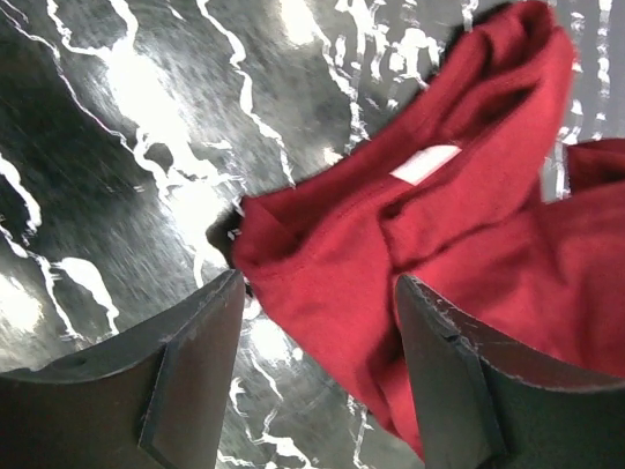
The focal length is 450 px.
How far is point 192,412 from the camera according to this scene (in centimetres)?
9.9

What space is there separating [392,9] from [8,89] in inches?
6.28

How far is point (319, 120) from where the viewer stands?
206mm

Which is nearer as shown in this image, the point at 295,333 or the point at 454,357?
the point at 454,357

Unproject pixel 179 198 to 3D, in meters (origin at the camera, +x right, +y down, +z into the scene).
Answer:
(-0.053, -0.015, 0.182)

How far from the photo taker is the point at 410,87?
0.756 ft

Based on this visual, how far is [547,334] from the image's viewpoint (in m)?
0.29

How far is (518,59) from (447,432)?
22.4 centimetres

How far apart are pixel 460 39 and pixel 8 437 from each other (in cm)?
25.1

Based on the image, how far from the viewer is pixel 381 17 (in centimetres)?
20.5

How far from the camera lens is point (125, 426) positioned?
0.219 ft

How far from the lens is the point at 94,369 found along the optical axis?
0.07 meters

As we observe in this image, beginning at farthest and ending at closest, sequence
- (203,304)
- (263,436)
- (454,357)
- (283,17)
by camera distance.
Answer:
1. (263,436)
2. (283,17)
3. (203,304)
4. (454,357)

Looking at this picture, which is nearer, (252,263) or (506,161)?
(252,263)

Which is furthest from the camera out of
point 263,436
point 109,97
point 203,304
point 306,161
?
point 263,436

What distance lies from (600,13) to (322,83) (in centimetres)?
24.4

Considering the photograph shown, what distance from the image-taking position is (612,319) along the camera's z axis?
280mm

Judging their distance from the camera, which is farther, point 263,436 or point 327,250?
point 263,436

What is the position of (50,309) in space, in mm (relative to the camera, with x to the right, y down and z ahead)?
(-97, 28, 169)

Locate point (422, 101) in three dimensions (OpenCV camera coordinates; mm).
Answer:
(58, -70, 233)

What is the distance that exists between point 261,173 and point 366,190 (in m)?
0.05

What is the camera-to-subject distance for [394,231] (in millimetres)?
239

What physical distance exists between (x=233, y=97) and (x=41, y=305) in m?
0.11
